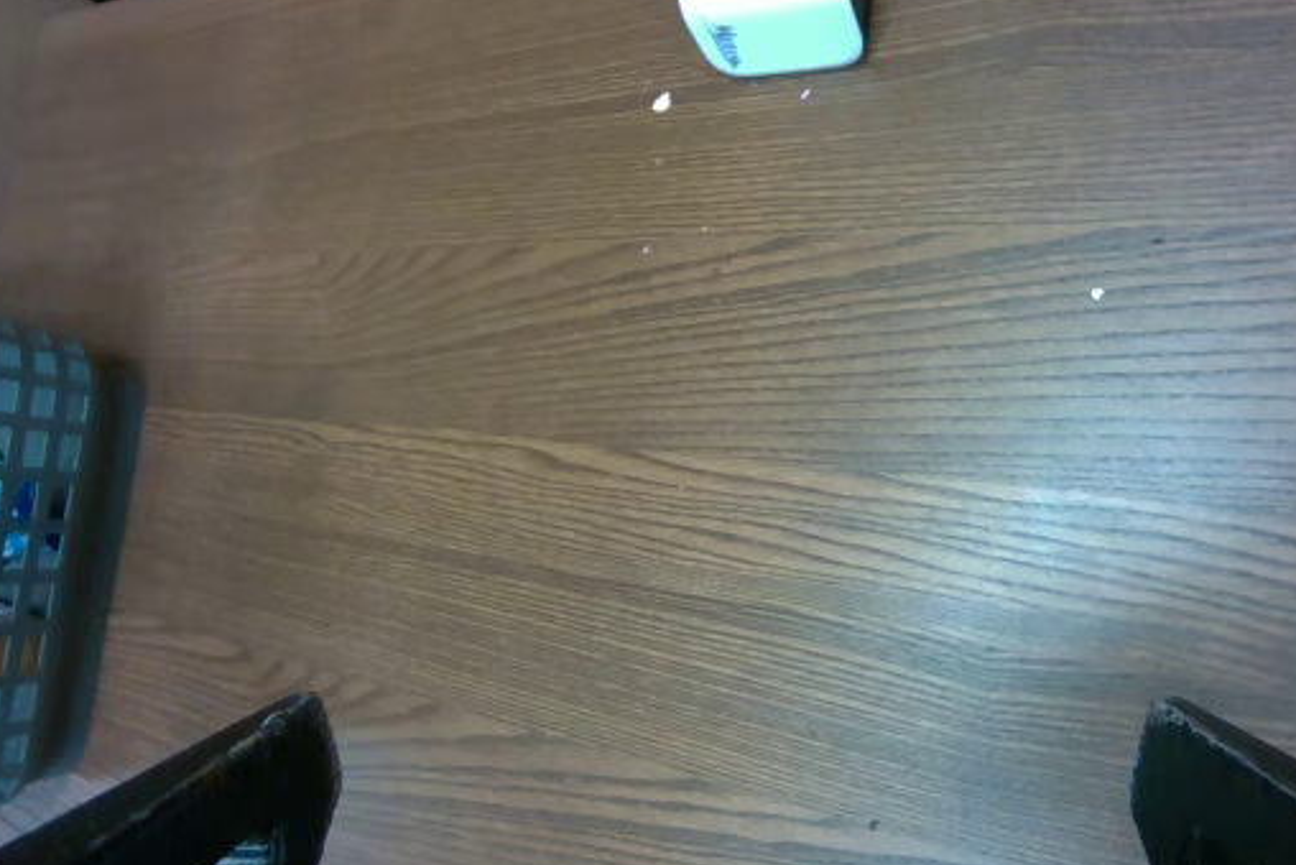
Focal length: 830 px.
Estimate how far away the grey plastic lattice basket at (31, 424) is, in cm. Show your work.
Actual span ≈ 32.9 cm
Edge pixels: (30, 330), (30, 779)
Apparent span = 779 - 330 = 449 px
Distance from the camera = focal length * actual span / apparent span = 830 * 32.9 / 449 = 60.8 cm
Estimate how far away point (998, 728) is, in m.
0.36
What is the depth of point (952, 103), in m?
0.41
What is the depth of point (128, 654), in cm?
63.1
